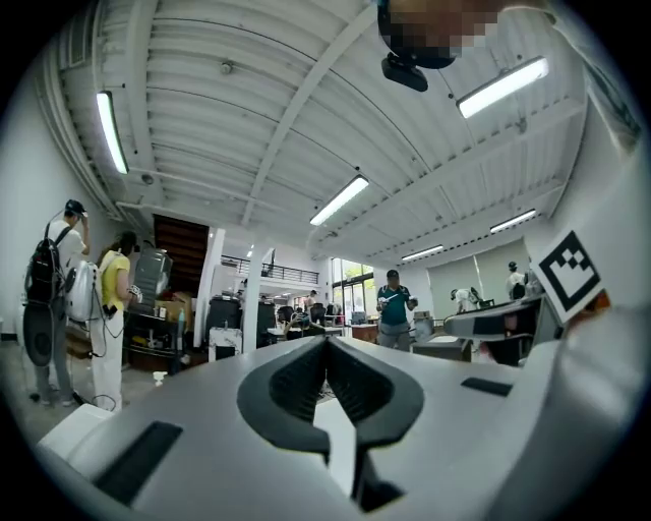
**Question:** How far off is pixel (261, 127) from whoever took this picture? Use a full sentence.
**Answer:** From where the picture was taken, pixel (261, 127) is about 1.33 m away.

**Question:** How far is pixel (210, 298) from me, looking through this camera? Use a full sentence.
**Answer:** Along the camera's viewing axis, pixel (210, 298) is 3.17 m out.

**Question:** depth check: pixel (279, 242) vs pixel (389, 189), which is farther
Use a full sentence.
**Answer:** Of pixel (279, 242) and pixel (389, 189), the one farther from the camera is pixel (279, 242).

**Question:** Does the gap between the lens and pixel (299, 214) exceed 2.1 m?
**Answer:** Yes

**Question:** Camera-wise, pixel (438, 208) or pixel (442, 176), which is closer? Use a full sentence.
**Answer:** When pixel (438, 208) and pixel (442, 176) are compared by distance to the camera, the closer is pixel (442, 176).

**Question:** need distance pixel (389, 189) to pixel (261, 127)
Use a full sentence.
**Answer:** A straight line from pixel (389, 189) to pixel (261, 127) would be 2.02 m long.

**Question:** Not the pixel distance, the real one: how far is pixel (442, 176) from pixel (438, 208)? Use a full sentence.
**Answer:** Between pixel (442, 176) and pixel (438, 208), the distance is 1.14 m.

